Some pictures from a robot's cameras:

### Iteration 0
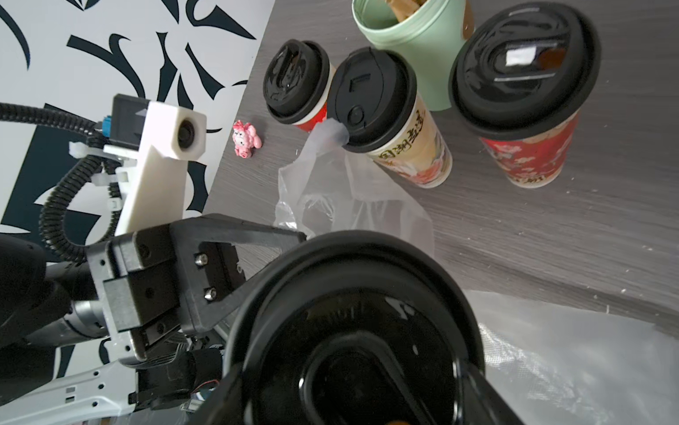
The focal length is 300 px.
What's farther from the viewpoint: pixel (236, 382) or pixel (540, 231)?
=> Pixel (540, 231)
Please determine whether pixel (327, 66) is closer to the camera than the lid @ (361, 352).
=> No
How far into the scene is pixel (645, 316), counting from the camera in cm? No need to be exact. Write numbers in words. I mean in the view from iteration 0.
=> Twenty-five centimetres
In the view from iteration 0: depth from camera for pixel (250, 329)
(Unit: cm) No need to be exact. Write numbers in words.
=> Ten centimetres

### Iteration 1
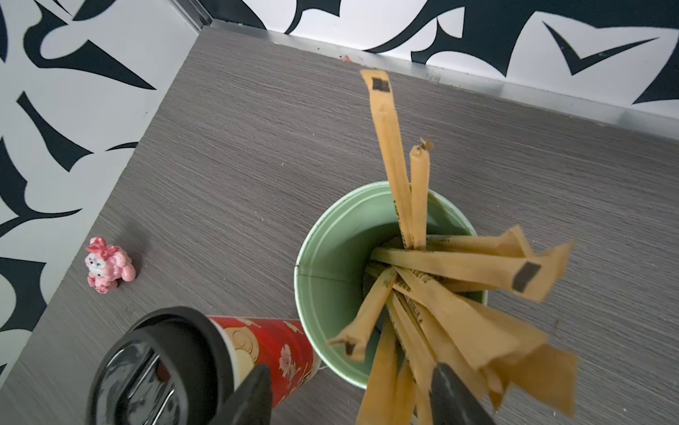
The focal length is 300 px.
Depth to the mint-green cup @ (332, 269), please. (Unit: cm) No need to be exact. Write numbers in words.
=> Twenty-one centimetres

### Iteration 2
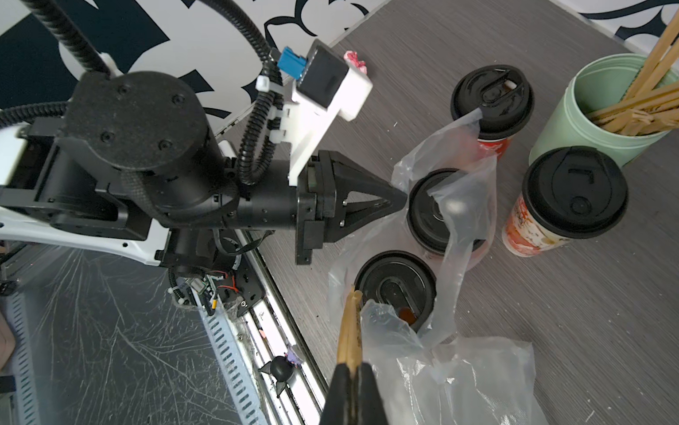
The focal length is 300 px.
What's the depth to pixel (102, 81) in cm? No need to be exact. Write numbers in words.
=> Seventeen centimetres

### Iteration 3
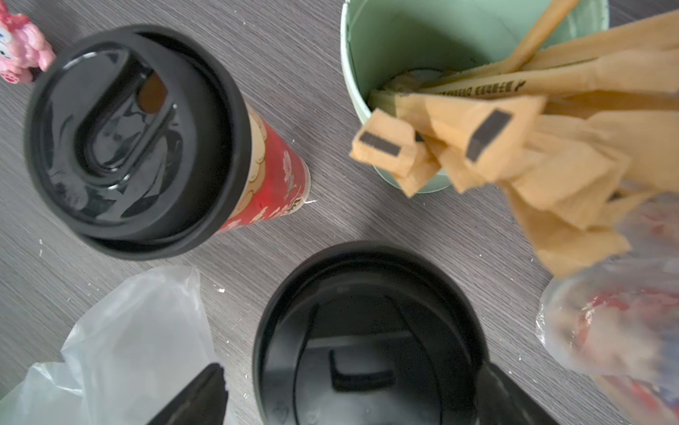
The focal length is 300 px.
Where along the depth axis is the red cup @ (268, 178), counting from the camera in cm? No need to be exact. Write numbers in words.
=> Sixteen centimetres
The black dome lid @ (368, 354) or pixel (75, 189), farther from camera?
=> Pixel (75, 189)

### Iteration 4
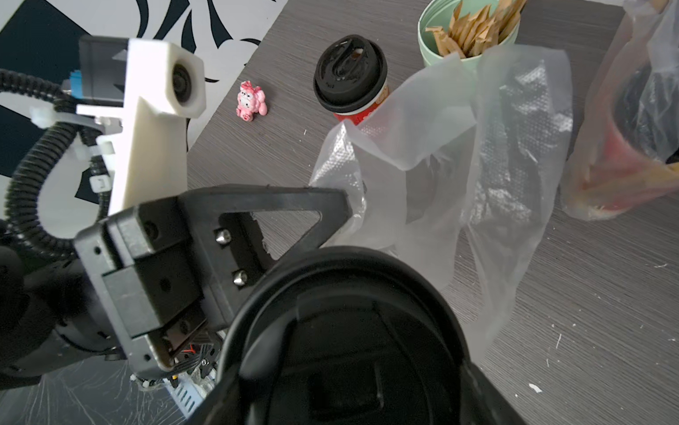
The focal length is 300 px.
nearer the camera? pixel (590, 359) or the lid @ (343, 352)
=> The lid @ (343, 352)
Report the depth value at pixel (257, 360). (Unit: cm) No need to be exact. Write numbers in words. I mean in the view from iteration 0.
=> Nine centimetres
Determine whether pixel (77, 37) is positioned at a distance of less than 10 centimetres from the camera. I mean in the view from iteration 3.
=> No
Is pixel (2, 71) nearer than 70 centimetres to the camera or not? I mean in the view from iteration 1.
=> Yes
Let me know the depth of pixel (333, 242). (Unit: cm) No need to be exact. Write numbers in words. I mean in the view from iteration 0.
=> Ten centimetres
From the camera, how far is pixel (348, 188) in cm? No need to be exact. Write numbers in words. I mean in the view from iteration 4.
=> Sixteen centimetres
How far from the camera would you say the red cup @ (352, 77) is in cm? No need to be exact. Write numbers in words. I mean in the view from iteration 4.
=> Thirty-three centimetres
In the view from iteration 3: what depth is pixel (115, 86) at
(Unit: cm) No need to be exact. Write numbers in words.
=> Eleven centimetres
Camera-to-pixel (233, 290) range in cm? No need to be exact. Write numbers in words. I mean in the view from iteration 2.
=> Fifty-two centimetres
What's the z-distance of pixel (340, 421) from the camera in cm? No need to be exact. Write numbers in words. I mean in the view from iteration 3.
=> Ten centimetres
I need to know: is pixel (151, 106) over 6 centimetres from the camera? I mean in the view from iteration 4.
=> Yes
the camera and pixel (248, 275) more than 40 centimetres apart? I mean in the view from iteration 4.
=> No
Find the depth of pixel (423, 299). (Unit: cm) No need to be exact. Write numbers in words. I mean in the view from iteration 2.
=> Twenty-eight centimetres
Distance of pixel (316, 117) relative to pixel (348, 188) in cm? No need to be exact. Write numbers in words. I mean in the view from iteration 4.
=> Forty-three centimetres
